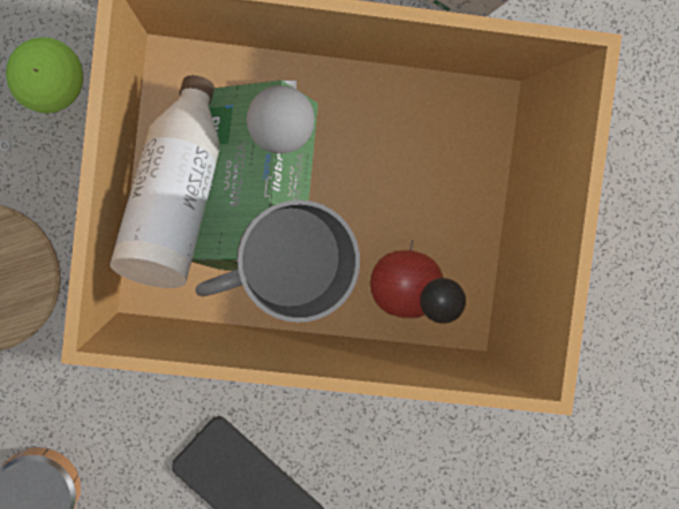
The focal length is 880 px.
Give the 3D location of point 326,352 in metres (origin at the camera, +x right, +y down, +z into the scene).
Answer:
(-0.012, 0.088, 0.796)

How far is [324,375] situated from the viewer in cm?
69.1

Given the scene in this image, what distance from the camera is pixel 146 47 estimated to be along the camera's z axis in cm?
86.0

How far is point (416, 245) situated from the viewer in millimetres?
903

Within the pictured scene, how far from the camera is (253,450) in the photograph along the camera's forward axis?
0.896m

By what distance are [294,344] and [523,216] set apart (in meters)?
0.250

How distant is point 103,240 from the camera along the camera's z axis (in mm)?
730

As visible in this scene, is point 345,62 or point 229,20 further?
point 345,62

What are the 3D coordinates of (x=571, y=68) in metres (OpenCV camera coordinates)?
(0.199, -0.160, 0.759)

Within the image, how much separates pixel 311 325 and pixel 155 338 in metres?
0.193

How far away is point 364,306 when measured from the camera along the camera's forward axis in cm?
90.2

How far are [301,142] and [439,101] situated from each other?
0.742ft

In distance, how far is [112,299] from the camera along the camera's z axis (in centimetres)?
82.6

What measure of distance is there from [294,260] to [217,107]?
167mm

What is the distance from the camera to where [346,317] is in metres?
0.901
